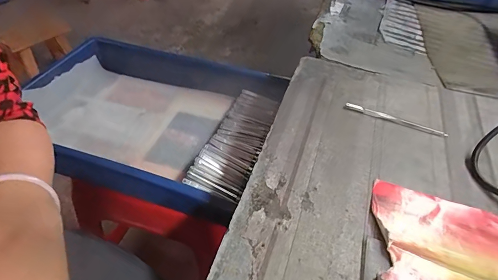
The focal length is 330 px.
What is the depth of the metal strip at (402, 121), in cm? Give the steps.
Endpoints: (344, 105), (448, 135)
Actual size: about 11.9 cm
Size in pixels = sqrt((448 - 344)^2 + (135 - 105)^2) = 108 px
Depth = focal length * actual size / size in pixels = 330 * 11.9 / 108 = 36.4 cm
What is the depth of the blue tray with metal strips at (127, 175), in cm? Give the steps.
Endpoints: (25, 89), (288, 80)
Actual size: about 44.0 cm
Size in pixels = sqrt((288 - 25)^2 + (89 - 80)^2) = 263 px
Depth = focal length * actual size / size in pixels = 330 * 44.0 / 263 = 55.2 cm
